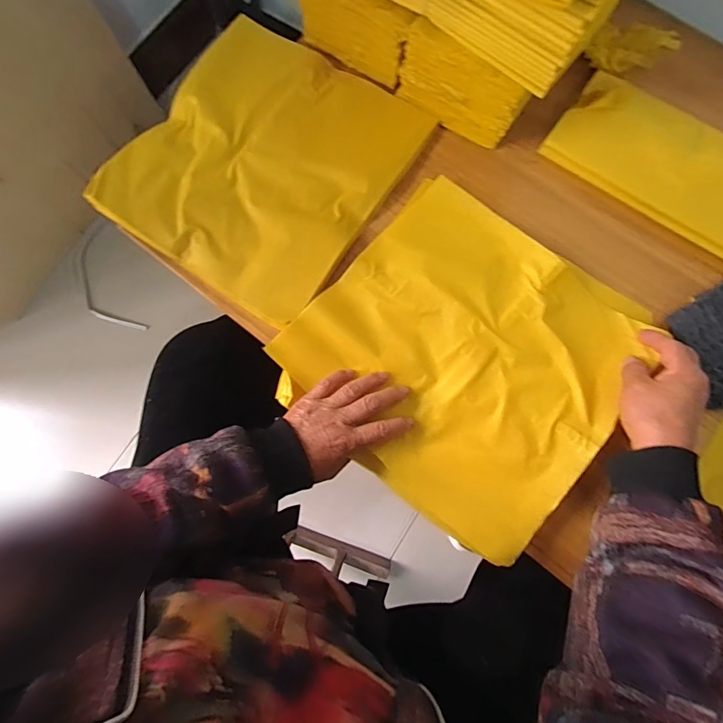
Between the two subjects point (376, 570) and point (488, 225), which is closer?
point (488, 225)

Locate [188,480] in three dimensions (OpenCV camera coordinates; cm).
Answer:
(-14.2, 9.8, 34.0)

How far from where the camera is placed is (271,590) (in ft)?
1.210

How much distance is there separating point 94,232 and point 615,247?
1.038m

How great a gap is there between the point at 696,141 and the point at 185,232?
0.574m

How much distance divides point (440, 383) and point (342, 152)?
0.293m

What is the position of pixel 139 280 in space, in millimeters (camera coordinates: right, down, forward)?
(-540, -197, 1010)

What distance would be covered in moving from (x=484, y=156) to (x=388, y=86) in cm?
15.1

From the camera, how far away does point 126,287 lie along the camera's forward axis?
100.1 centimetres

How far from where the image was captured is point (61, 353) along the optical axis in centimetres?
105.5

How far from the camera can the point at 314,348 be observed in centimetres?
44.0

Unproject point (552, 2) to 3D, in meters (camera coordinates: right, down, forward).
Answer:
(0.159, -0.298, 0.344)

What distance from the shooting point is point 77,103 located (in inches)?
32.59

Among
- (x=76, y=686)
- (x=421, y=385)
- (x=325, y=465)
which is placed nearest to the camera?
(x=76, y=686)

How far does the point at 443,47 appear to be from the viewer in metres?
0.438

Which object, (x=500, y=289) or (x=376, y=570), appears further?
(x=376, y=570)

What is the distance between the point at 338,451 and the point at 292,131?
37.8 cm

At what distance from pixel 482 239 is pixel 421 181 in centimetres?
11.1

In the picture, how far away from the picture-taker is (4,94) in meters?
0.727

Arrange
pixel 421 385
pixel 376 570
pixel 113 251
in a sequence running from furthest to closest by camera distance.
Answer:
pixel 113 251 > pixel 376 570 > pixel 421 385

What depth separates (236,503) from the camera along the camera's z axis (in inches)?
13.72

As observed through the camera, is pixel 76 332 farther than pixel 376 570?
Yes

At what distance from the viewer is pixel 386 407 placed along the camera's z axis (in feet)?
1.374
